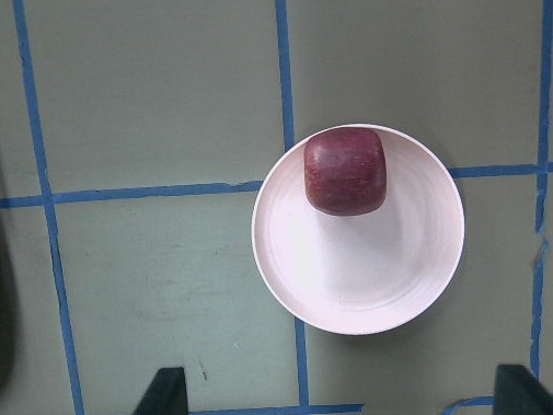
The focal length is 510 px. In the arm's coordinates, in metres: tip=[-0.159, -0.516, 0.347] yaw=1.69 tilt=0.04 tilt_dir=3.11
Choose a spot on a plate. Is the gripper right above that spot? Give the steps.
Plate: pixel (359, 291)
Where the gripper would land: (320, 235)
Offset right in the image ≈ 0.039 m
Offset up in the image ≈ -0.056 m
Image right, in the arm's axes = (cos(yaw), sin(yaw)) = (cos(1.69), sin(1.69)) = (-0.119, 0.993)
Image up, in the arm's axes = (-sin(yaw), cos(yaw)) = (-0.993, -0.119)
Move = offset right × image right + offset up × image up = 0.039 × (-0.119, 0.993) + (-0.056) × (-0.993, -0.119) = (0.051, 0.045) m
Target = tip + move = (-0.159, -0.516) + (0.051, 0.045) = (-0.108, -0.471) m
Distance to move = √(0.051² + 0.045²) = 0.068 m
Lined up (within 0.02 m)? 0.068 ≥ 0.02, so no
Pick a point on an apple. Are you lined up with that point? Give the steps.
Apple: pixel (345, 171)
Where the gripper would land: (320, 235)
Offset right in the image ≈ 0.020 m
Offset up in the image ≈ 0.062 m
Image right, in the arm's axes = (cos(yaw), sin(yaw)) = (cos(1.69), sin(1.69)) = (-0.119, 0.993)
Image up, in the arm's axes = (-sin(yaw), cos(yaw)) = (-0.993, -0.119)
Move = offset right × image right + offset up × image up = 0.020 × (-0.119, 0.993) + 0.062 × (-0.993, -0.119) = (-0.064, 0.012) m
Target = tip + move = (-0.159, -0.516) + (-0.064, 0.012) = (-0.223, -0.504) m
Distance to move = √((-0.064)² + 0.012²) = 0.065 m
Lined up (within 0.02 m)? 0.065 ≥ 0.02, so no
